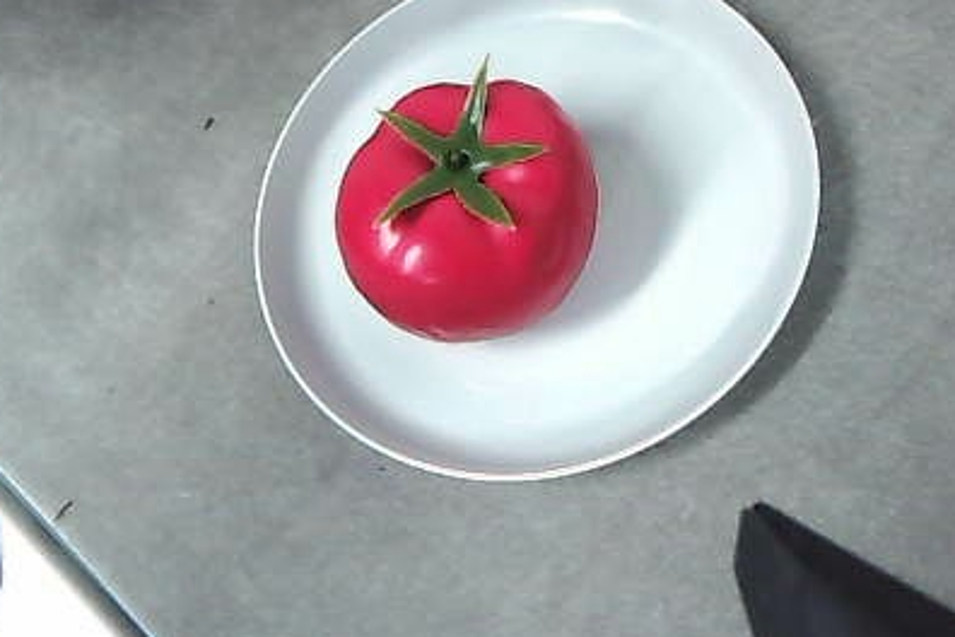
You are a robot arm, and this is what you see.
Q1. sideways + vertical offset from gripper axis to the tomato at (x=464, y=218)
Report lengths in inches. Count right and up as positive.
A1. (1.0, -0.9)

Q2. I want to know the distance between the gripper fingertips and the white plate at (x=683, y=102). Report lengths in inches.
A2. 10.8

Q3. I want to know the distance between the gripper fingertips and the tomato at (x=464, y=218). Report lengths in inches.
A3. 7.5

